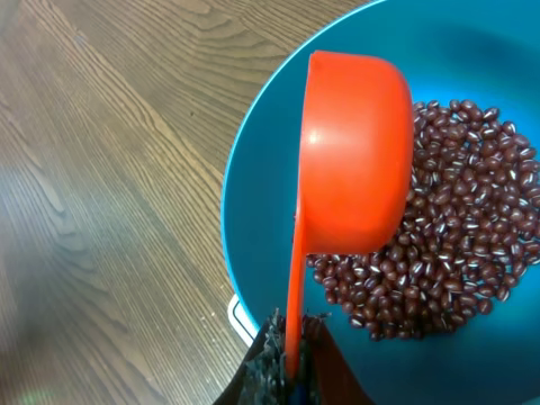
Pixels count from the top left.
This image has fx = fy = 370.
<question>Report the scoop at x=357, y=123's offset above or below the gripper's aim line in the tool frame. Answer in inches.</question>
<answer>It's 2.0 in up.</answer>
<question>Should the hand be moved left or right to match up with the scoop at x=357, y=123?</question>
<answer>Should be right.</answer>
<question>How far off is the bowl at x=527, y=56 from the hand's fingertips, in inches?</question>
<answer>About 5.7 in from the bowl at x=527, y=56.</answer>
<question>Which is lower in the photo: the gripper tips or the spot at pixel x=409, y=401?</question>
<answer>The spot at pixel x=409, y=401 is lower in the photo.</answer>
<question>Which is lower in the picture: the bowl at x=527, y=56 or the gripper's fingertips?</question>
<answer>The gripper's fingertips are lower in the picture.</answer>
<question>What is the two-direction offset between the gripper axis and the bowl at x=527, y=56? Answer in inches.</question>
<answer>It's 3.6 in right and 2.5 in up in the gripper's frame.</answer>
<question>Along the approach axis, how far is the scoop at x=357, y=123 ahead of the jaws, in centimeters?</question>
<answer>Looks like 1.9 cm.</answer>
